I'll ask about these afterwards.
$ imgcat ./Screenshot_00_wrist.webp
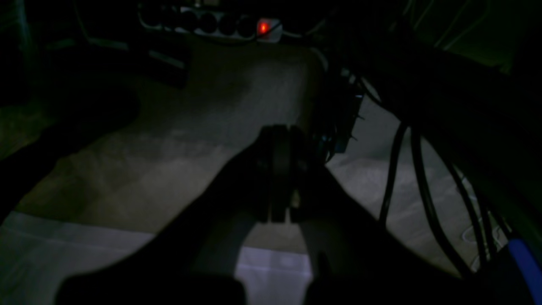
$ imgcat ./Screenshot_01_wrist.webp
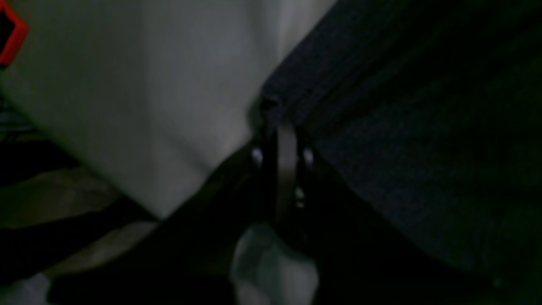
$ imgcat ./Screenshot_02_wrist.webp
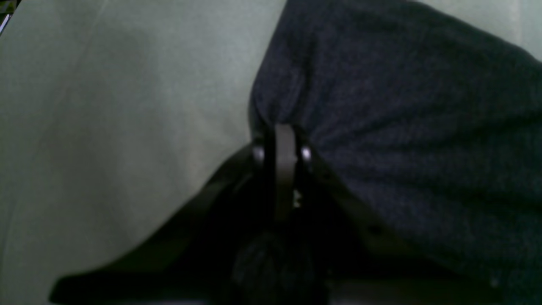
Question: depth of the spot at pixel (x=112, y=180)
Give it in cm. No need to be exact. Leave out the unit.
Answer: 12

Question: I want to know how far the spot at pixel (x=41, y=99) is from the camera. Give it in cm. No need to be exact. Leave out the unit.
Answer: 14

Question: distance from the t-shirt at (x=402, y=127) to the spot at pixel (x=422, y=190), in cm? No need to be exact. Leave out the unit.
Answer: 3

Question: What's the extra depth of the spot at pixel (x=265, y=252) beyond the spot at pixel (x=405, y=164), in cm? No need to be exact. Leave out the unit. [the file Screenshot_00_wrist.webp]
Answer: 25

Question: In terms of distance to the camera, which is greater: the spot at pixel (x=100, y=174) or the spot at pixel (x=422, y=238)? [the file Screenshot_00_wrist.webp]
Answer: spot at pixel (x=422, y=238)

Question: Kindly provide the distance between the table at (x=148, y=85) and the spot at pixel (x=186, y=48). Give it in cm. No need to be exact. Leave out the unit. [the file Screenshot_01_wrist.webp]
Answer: 3

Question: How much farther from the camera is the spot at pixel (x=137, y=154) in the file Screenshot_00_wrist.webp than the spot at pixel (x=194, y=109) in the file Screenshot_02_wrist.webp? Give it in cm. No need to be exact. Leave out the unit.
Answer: 73

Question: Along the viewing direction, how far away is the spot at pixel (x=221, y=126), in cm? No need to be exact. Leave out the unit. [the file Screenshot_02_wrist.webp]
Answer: 12

